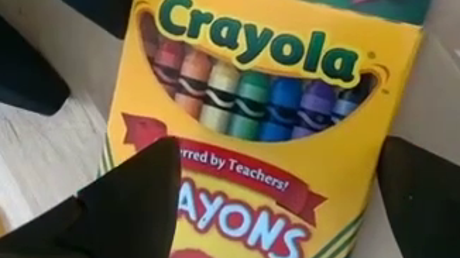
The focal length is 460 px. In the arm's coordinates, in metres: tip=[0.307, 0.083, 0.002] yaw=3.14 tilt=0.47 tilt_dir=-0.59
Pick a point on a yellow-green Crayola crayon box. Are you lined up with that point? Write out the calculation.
Yellow-green Crayola crayon box: pixel (265, 61)
Where the gripper would land: (285, 156)
Error right in the picture ≈ -0.006 m
Error up in the picture ≈ 0.022 m
Picture right, in the arm's axes = (cos(yaw), sin(yaw)) = (cos(3.14), sin(3.14)) = (-1.000, 0.002)
Picture up, in the arm's axes = (-sin(yaw), cos(yaw)) = (-0.002, -1.000)
Move = error right × picture right + error up × picture up = -0.006 × (-1.000, 0.002) + 0.022 × (-0.002, -1.000) = (0.006, -0.022) m
New position = tip + move = (0.307, 0.083) + (0.006, -0.022) = (0.313, 0.061) m
Length of the move = √(0.006² + (-0.022)²) = 0.023 m
Lined up (within 0.02 m)? 0.023 ≥ 0.02, so no
